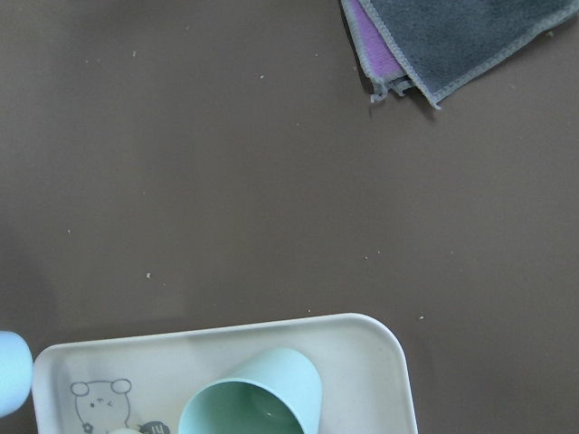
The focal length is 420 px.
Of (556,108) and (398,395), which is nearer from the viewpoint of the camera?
(556,108)

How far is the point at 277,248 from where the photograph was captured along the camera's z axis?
0.304 m

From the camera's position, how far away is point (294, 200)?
0.986 ft

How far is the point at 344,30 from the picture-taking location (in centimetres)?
28.9

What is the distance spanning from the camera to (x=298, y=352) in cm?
29.9

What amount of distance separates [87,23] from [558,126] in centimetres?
35.9

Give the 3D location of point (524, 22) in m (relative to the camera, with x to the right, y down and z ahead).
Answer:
(0.140, -0.116, 0.249)

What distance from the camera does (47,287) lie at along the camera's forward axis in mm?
359

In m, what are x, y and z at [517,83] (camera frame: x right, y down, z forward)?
(0.142, -0.083, 0.262)

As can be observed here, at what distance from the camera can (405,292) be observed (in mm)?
282

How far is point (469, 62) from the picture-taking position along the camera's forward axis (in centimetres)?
26.2

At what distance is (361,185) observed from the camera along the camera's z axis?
288mm

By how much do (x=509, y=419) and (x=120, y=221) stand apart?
12.32 inches

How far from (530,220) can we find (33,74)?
403mm

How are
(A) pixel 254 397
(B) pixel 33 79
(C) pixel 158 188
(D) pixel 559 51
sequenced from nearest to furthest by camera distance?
1. (D) pixel 559 51
2. (A) pixel 254 397
3. (C) pixel 158 188
4. (B) pixel 33 79

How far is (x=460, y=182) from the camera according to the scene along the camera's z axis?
0.271m

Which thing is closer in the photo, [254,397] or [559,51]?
[559,51]

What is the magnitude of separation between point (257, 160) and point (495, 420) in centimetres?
23.6

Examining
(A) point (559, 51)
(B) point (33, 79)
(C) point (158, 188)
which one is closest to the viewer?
(A) point (559, 51)

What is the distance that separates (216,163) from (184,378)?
0.168 metres

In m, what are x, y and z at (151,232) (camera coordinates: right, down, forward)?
(-0.110, 0.014, 0.332)

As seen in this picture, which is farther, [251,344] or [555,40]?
[251,344]

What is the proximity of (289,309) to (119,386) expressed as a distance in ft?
0.523
